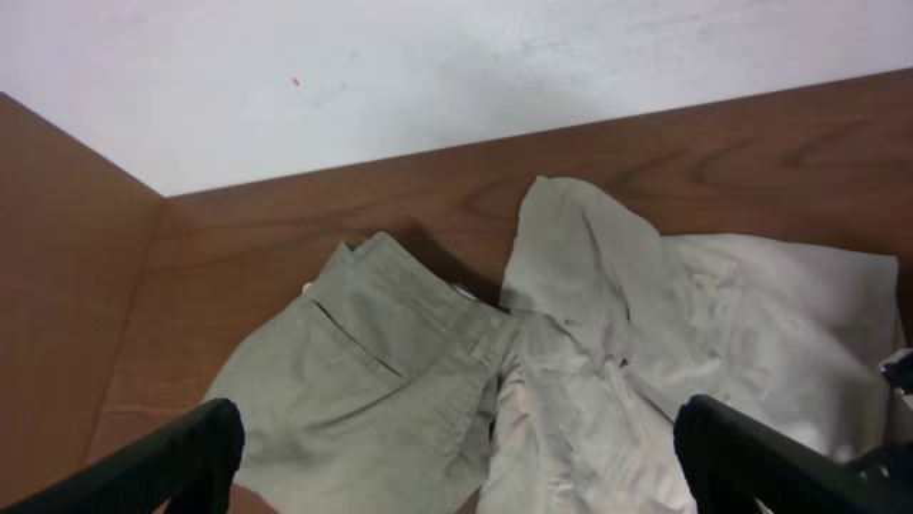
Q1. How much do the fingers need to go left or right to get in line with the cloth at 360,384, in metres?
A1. From here, 0.091 metres to the left.

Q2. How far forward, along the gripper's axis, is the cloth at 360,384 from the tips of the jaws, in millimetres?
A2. Roughly 259 millimetres ahead of the tips.

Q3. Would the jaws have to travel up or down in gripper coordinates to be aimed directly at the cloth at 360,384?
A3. Move down.

